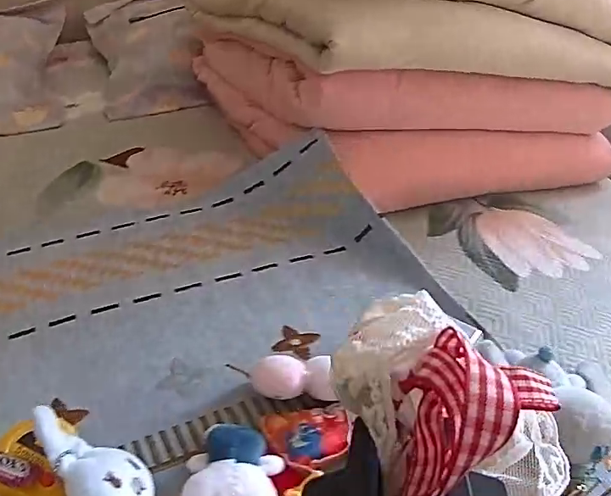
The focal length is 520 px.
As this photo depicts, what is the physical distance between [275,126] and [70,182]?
266 mm

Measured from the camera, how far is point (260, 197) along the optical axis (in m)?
0.59

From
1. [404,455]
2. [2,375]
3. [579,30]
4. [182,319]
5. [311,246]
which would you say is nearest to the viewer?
[404,455]

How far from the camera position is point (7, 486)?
0.836 feet

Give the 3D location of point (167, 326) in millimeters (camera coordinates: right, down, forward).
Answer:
(-116, 63, 422)

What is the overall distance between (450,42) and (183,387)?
425 mm

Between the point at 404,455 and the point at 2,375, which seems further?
the point at 2,375

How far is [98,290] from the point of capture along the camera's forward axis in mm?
450

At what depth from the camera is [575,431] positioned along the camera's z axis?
0.31 metres

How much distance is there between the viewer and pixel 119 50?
3.094 feet

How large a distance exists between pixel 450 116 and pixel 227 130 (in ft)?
1.13

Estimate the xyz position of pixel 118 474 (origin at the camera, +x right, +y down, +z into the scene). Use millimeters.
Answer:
(-107, 118, 254)

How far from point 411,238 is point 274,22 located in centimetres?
29.1

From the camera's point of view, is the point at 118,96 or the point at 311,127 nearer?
the point at 311,127

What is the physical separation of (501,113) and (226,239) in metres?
0.38

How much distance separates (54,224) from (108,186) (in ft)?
0.31

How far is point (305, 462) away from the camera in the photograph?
12.15 inches

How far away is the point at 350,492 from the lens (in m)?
0.09

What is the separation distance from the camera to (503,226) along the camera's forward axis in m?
0.64

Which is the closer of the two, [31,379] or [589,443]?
[589,443]

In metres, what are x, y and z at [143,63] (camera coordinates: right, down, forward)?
(-0.301, -0.333, 0.876)

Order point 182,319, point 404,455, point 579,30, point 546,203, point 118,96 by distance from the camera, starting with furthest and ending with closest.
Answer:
point 118,96 → point 546,203 → point 579,30 → point 182,319 → point 404,455

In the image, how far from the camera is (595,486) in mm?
317
